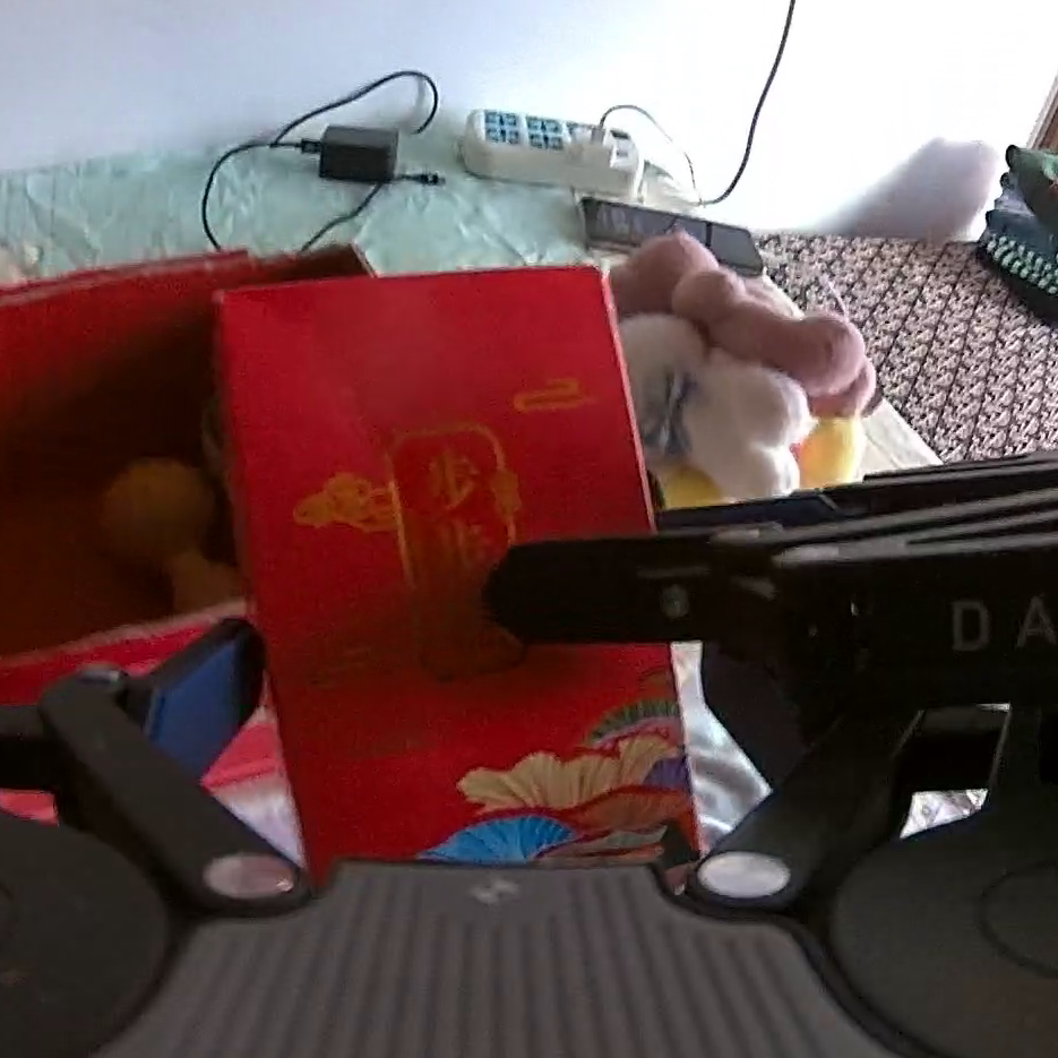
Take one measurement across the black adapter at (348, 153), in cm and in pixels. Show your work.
Real span ≈ 6.9 cm
Opposite edges: (316, 151), (398, 158)
Span in the image = sqrt((398 - 316)^2 + (158 - 151)^2) = 82 px
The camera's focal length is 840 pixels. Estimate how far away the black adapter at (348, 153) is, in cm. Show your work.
Depth = focal length * real span / span in the image = 840 * 6.9 / 82 = 70.7 cm
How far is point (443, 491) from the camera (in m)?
0.141
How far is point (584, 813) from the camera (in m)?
0.126
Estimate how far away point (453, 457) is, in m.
0.143
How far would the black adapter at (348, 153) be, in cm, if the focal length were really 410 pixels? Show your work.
Depth = focal length * real span / span in the image = 410 * 6.9 / 82 = 34.5 cm
